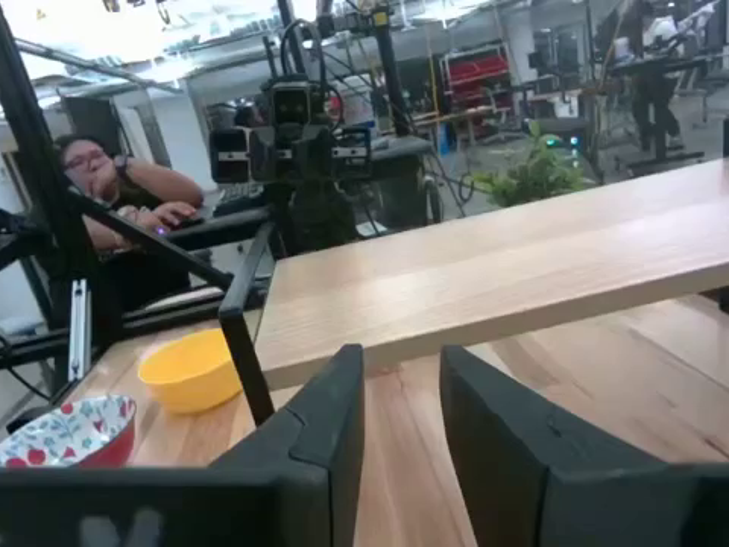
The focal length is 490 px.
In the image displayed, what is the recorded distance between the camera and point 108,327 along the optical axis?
0.74 meters

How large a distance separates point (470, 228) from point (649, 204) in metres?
0.12

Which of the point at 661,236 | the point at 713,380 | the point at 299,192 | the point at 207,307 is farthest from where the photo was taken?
the point at 207,307

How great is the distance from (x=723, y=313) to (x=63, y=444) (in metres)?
0.62

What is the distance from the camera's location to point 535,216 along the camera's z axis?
0.38 m

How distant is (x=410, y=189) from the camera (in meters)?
1.29

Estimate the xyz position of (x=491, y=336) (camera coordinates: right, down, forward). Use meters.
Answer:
(0.061, 0.030, 0.238)

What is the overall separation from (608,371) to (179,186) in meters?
1.17

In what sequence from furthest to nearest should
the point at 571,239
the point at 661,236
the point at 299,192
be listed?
the point at 299,192 > the point at 571,239 > the point at 661,236

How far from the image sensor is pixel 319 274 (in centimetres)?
35.8

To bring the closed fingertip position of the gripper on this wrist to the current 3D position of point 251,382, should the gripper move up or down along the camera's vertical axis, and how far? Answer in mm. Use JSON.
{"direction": "down", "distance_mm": 33}

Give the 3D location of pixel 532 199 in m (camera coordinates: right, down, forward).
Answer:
(0.232, -0.102, 0.687)

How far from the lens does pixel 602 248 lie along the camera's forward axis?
0.29m

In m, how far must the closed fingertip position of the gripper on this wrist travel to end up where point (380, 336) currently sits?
0.13

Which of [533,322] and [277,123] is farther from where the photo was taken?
[277,123]

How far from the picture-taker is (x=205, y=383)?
48.8 centimetres

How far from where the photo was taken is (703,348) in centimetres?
42.5

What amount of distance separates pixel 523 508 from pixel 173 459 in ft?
1.43

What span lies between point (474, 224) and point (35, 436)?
42.9 cm

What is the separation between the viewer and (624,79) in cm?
344.6

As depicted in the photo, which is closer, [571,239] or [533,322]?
[533,322]

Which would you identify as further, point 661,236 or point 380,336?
point 661,236

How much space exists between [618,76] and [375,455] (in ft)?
12.61

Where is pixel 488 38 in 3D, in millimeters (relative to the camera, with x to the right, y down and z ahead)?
(879, -1668, 3517)

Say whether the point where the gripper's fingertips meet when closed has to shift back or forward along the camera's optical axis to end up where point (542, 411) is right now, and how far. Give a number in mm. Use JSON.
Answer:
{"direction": "back", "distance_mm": 37}

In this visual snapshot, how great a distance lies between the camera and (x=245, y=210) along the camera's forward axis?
49.78 inches

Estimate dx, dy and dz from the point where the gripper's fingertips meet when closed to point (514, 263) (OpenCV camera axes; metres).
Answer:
(0.081, -0.025, 0.187)
